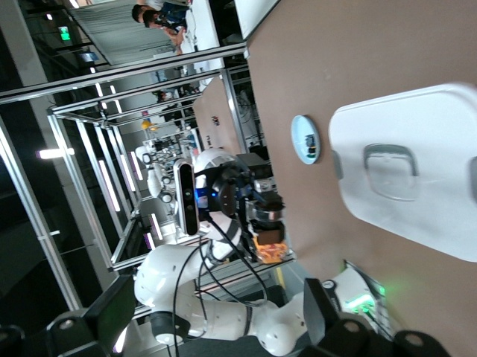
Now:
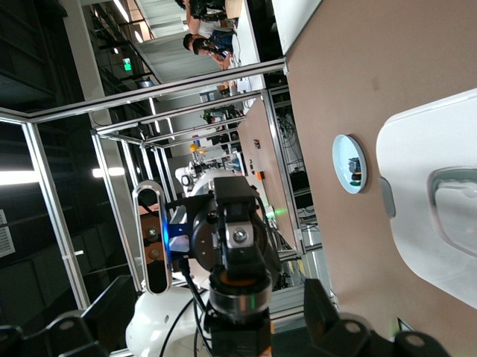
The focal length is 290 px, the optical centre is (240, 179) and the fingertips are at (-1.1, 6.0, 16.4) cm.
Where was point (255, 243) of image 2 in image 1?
[272, 189]
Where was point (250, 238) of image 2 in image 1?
[270, 186]
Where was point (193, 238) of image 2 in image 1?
[218, 195]
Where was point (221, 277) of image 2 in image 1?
[258, 207]
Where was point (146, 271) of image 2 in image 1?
[182, 221]
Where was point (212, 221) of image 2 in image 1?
[232, 183]
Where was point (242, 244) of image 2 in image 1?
[266, 189]
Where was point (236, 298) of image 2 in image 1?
[269, 213]
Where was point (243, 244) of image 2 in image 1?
[266, 189]
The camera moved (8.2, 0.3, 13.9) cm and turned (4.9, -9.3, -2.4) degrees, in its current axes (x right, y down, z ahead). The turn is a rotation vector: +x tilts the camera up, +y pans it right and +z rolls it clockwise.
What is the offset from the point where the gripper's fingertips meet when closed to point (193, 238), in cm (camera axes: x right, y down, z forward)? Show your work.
Match in image 1: (218, 195)
Lens distortion: small
Without the rotation = (218, 195) rotated by (-4.9, 9.3, 2.4) degrees = (264, 220)
Parallax in x = 264 - 193 = 71 px
Pixels from centre = 264 - 240 = 24 px
Depth = (focal length * move right - pixels from centre * move ahead) / parallax = (290 * 8.2 - 24 * 13.9) / 71 = (2378 - 333.6) / 71 = 2044.4 / 71 = 28.8 cm
Right of the camera = (x - centre x) * depth / focal length = (193 - 240) * 28.8 / 290 = -4.7 cm
Down from the camera = (y - centre y) * depth / focal length = (238 - 179) * 28.8 / 290 = 5.9 cm
Offset = (right, down, depth) - fingertips = (-4.7, 5.9, 28.8) - (-1.1, 6.0, 16.4) = (-3.6, -0.1, 12.4) cm
Is that point where the fingertips would close? no
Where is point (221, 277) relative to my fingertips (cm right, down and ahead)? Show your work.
Match in image 1: (258, 207)
Lens distortion: small
Without the rotation = (258, 207) rotated by (-4.9, 9.3, 2.4) degrees = (305, 235)
Parallax in x = 305 - 221 = 84 px
Pixels from centre = 305 - 240 = 65 px
Depth = (focal length * move right - pixels from centre * move ahead) / parallax = (290 * 8.2 - 65 * 13.9) / 84 = (2378 - 903.5) / 84 = 1474.5 / 84 = 17.6 cm
Right of the camera = (x - centre x) * depth / focal length = (221 - 240) * 17.6 / 290 = -1.2 cm
Down from the camera = (y - centre y) * depth / focal length = (277 - 179) * 17.6 / 290 = 5.9 cm
Offset = (right, down, depth) - fingertips = (-1.2, 5.9, 17.6) - (-1.1, 6.0, 16.4) = (-0.1, -0.1, 1.2) cm
Is that point where the fingertips would close? maybe
